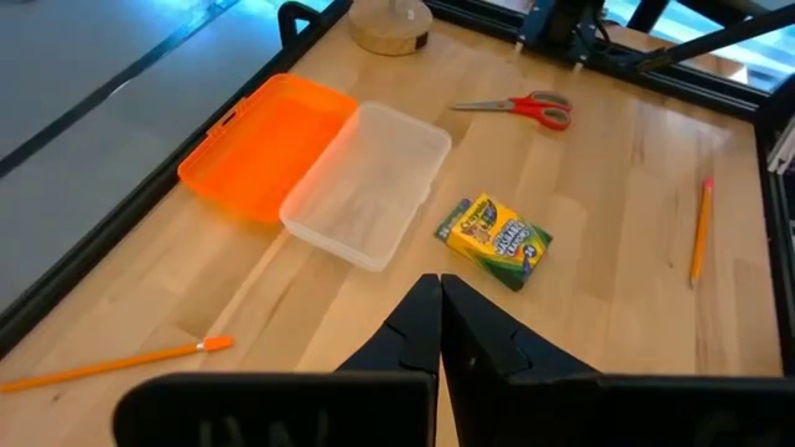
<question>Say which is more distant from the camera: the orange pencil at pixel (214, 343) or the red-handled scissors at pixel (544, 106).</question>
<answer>The red-handled scissors, by depth.</answer>
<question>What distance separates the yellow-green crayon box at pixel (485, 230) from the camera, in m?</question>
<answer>Around 0.454 metres.</answer>
